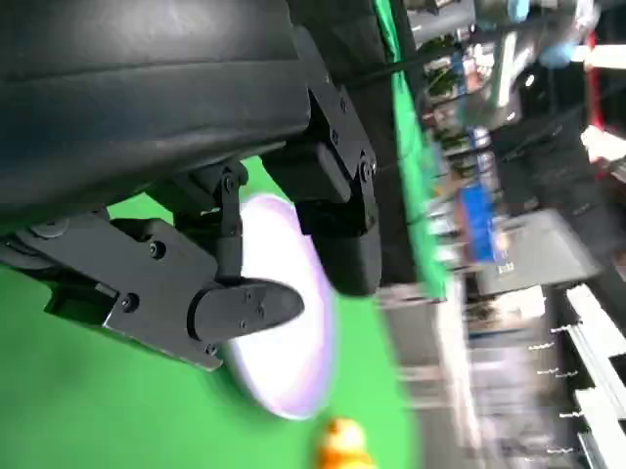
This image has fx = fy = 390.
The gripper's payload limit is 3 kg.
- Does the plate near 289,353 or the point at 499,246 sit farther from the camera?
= point at 499,246
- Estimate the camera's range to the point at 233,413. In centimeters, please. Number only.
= 28.2
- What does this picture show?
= A black robotic gripper is held over a green surface with a pale oval object and a small orange-yellow object on it, with a blurry, cluttered room in the background.
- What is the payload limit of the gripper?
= The gripper's payload limit is 3 kg.
